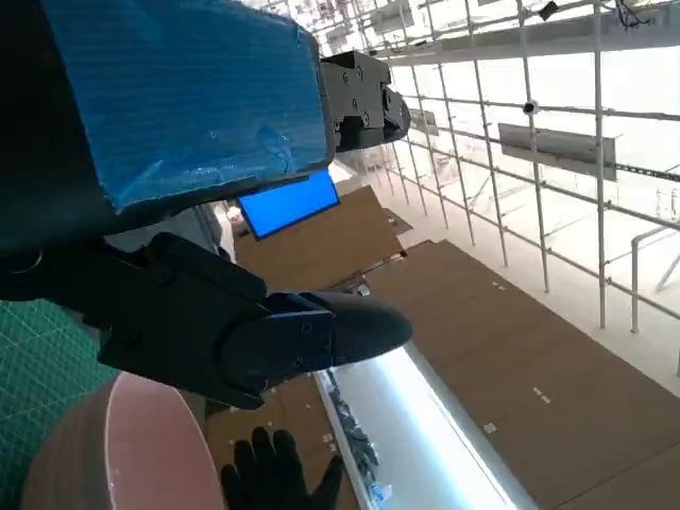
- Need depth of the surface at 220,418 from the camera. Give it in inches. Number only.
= 111
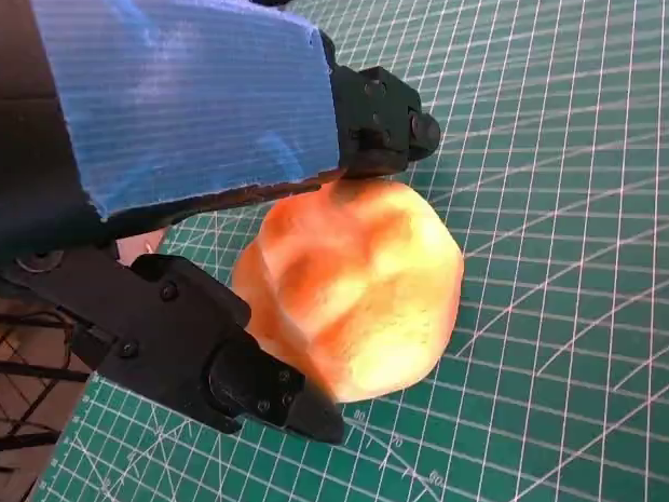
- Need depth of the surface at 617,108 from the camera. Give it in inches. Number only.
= 6
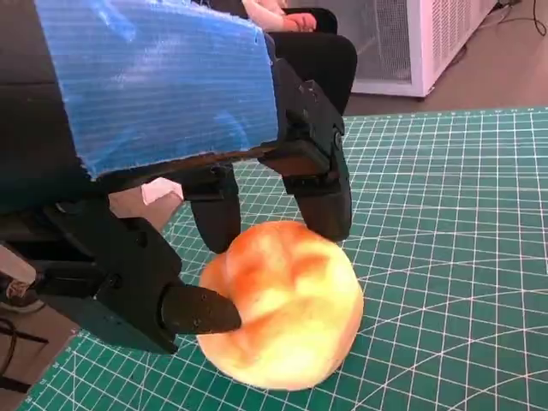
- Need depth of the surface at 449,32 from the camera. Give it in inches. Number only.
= 62
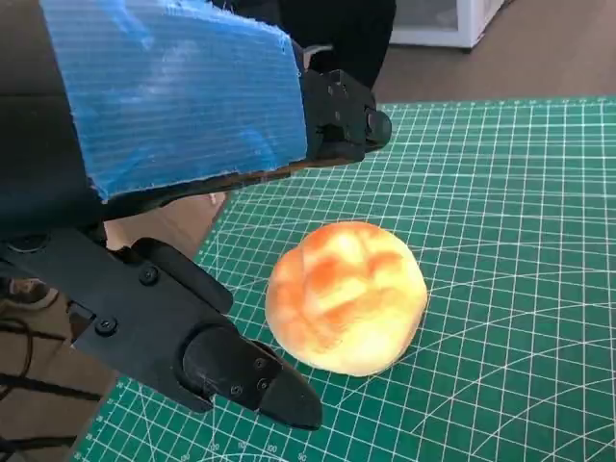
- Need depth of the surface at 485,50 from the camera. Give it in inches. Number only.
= 57
